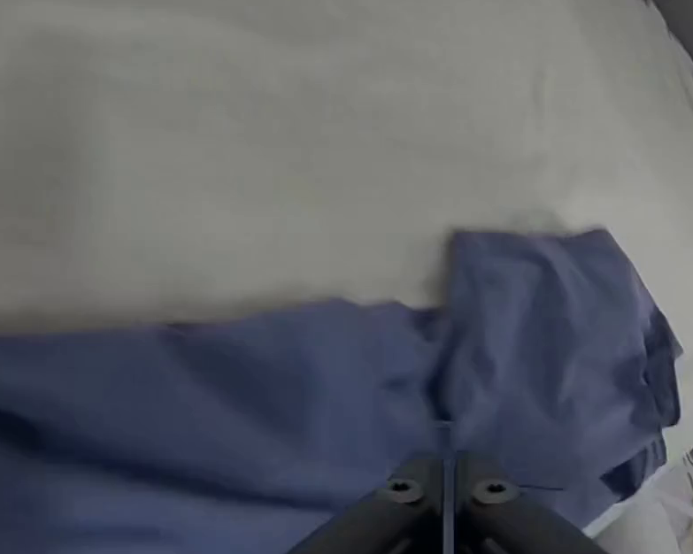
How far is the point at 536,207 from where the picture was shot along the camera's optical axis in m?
0.328

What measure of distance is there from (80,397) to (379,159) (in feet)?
0.608

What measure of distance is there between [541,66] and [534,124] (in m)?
0.088

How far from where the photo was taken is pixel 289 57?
9.85 inches

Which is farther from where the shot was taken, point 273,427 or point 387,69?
point 387,69

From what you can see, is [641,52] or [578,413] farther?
[641,52]

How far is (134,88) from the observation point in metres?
0.198

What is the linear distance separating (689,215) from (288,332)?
53.6 centimetres

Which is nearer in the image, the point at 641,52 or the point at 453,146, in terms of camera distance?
the point at 453,146

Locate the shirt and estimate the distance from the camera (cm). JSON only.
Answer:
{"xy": [146, 429], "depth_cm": 15.5}

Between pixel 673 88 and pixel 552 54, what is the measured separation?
0.371 m

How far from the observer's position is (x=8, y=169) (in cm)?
16.2

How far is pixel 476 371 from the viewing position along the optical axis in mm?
225

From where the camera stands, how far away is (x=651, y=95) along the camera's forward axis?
561 mm

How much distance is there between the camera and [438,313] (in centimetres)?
24.5

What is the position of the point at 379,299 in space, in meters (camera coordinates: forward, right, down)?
(0.237, 0.015, 0.011)

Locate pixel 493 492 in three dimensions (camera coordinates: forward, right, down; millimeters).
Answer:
(86, 26, 41)

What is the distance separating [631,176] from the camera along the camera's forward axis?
1.434 feet
